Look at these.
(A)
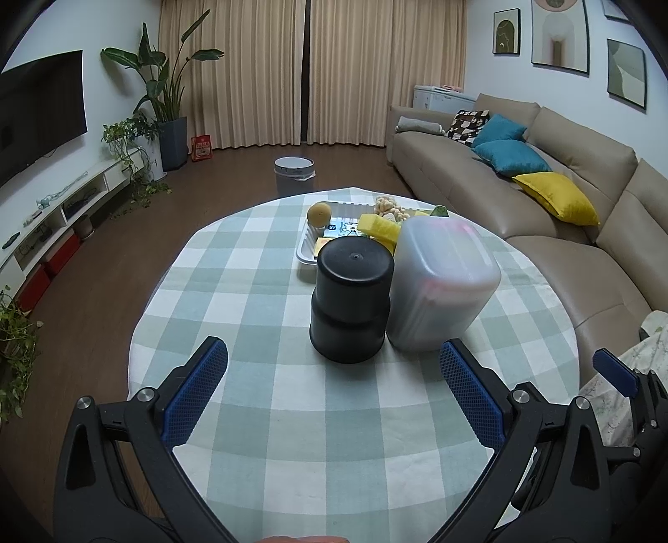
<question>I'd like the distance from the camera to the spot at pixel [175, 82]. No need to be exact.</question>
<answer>69 inches</answer>
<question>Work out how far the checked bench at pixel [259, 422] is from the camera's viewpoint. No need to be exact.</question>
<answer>8 inches</answer>
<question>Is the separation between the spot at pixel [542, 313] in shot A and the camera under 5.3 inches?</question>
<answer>No</answer>
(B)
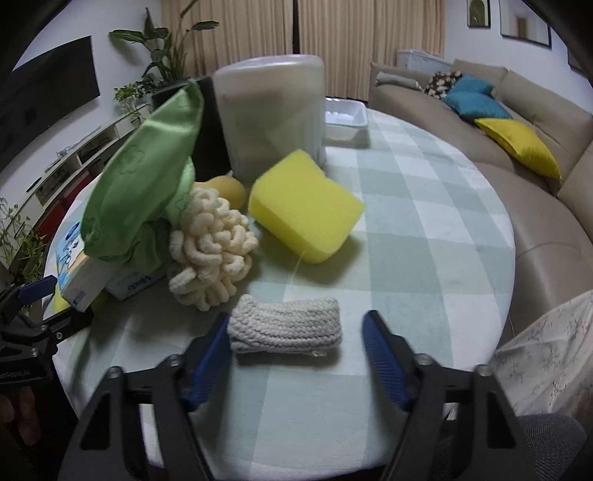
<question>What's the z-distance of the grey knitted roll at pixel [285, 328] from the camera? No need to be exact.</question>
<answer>4 inches</answer>
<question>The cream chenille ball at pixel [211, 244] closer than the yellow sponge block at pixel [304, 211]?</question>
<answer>Yes</answer>
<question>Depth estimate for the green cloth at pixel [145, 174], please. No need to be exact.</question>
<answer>3 inches</answer>
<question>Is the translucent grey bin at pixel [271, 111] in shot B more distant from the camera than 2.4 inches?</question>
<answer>Yes</answer>
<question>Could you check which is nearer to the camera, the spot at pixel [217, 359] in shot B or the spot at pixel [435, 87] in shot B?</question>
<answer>The spot at pixel [217, 359] in shot B</answer>
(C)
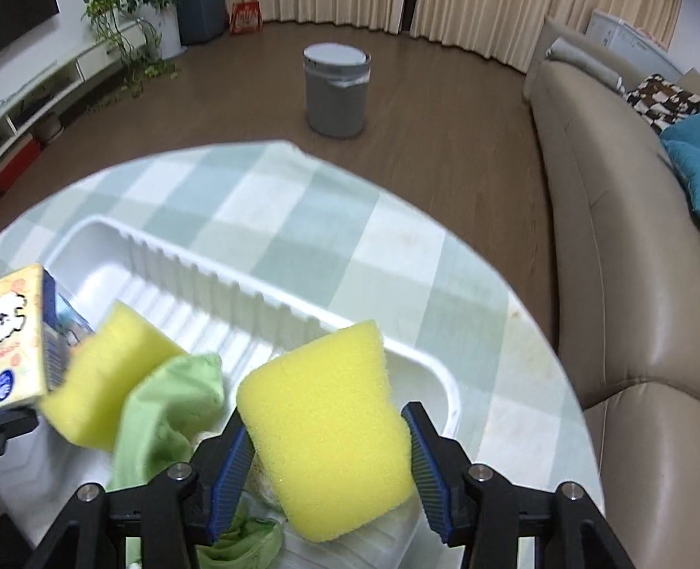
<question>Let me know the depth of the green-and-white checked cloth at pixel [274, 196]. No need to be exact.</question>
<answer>9 inches</answer>
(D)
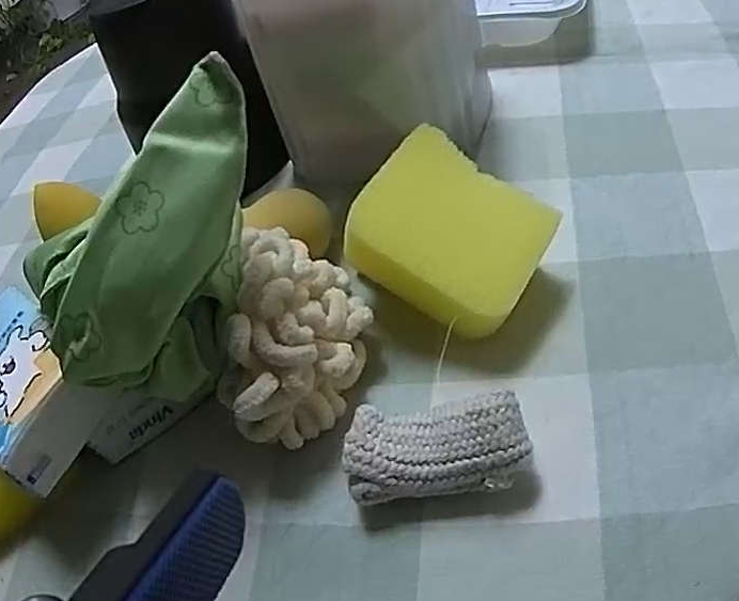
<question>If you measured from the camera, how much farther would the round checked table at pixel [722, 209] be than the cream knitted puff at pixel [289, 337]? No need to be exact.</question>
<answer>2 inches</answer>
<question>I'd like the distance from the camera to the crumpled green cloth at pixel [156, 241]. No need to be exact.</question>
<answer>7 inches</answer>
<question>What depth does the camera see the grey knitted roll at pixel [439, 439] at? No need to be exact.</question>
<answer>7 inches</answer>
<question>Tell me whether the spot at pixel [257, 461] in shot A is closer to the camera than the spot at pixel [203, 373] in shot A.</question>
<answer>No</answer>
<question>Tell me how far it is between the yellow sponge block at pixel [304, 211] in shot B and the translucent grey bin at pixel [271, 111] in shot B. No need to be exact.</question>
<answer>4 inches</answer>
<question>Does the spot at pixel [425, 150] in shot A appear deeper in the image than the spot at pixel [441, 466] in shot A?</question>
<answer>Yes</answer>
